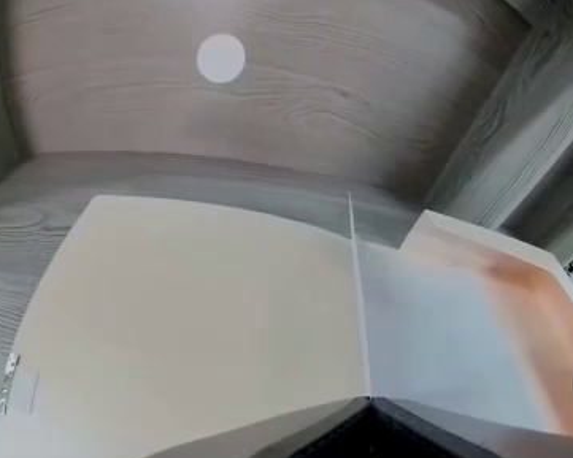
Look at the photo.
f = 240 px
What's farther from the viewpoint: the point at (353,130) or the sheet at pixel (442,330)?
The point at (353,130).
What's farther from the viewpoint: the point at (243,401) or the point at (251,260)?
The point at (251,260).
What's farther from the viewpoint: the point at (472,138) or the point at (534,363)?
The point at (472,138).
Estimate the real-world distance between the sheet at pixel (442,330) and the point at (386,308).
About 6 cm.
what depth is the point at (530,254) at
About 18 cm.
